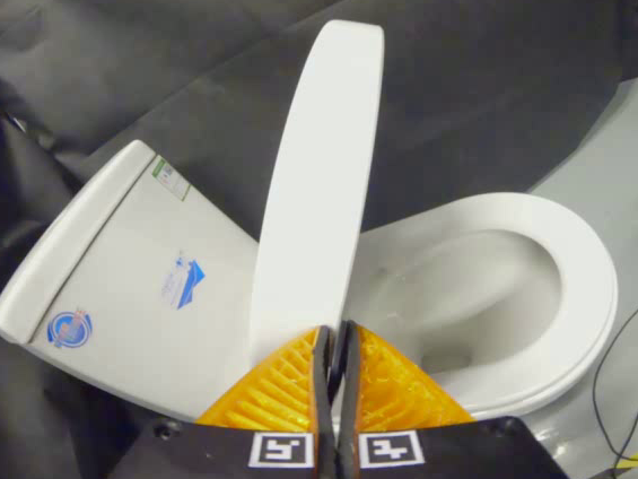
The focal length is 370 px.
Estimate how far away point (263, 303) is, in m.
0.132
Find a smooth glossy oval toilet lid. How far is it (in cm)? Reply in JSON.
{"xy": [325, 148], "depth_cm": 12.9}
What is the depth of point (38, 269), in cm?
24.8
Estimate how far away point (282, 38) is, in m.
0.574
